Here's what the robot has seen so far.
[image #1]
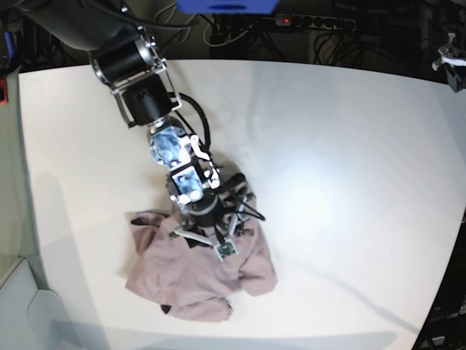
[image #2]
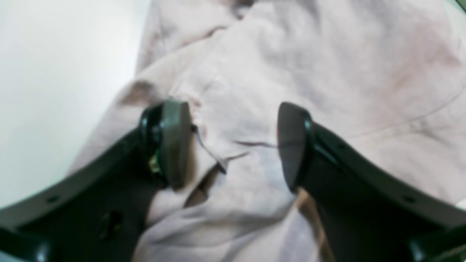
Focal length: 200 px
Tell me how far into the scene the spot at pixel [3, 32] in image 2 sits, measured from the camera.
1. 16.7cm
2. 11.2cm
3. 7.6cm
1.
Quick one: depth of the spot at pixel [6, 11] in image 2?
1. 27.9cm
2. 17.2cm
2.
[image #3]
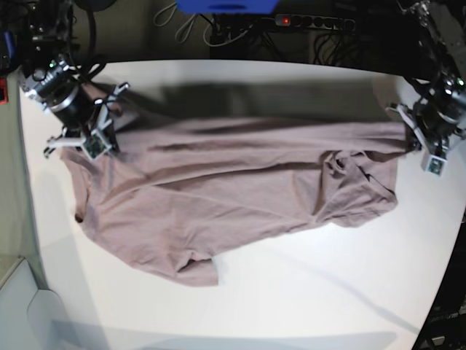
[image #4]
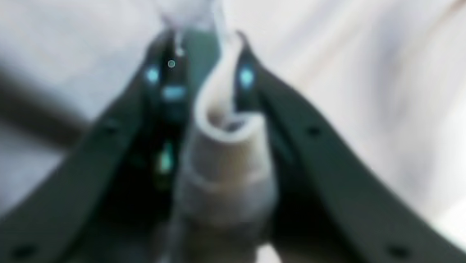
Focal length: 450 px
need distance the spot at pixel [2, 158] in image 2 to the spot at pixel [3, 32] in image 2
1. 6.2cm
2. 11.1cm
2.
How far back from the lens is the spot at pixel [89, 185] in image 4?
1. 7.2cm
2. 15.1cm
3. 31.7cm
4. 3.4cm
1.
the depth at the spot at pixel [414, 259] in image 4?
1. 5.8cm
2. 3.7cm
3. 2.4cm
1.
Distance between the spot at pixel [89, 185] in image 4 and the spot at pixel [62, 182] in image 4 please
0.5cm
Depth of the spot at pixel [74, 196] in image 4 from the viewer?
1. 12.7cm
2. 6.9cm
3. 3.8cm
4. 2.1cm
2.
